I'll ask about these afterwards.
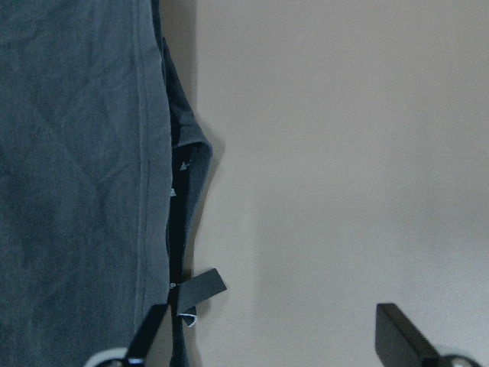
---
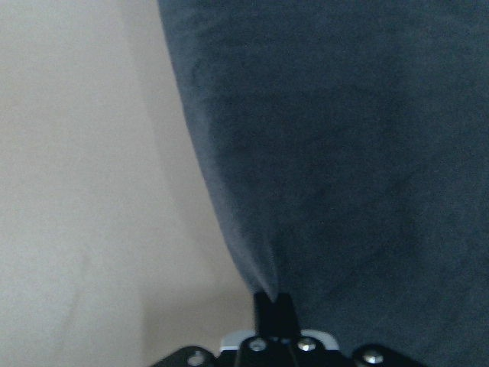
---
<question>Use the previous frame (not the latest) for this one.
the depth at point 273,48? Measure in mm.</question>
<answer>303</answer>
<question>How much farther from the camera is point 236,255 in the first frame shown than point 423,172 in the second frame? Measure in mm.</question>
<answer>39</answer>
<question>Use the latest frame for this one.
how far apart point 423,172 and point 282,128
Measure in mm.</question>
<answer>86</answer>
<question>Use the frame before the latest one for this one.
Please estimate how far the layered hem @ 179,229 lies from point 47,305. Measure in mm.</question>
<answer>89</answer>
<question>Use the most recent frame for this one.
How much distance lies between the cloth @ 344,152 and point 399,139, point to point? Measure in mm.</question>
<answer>37</answer>
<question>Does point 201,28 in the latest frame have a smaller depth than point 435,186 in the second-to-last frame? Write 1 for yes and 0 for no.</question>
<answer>1</answer>
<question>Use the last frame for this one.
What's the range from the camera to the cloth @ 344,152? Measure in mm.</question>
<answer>187</answer>
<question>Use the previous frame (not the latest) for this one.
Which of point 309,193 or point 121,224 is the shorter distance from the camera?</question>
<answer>point 121,224</answer>
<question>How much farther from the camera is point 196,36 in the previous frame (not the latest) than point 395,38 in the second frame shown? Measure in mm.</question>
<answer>91</answer>
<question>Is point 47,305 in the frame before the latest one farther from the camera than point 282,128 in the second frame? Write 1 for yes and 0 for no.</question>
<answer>1</answer>
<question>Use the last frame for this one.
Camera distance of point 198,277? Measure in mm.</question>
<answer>154</answer>
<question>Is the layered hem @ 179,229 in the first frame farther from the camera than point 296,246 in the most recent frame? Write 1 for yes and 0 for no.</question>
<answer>1</answer>
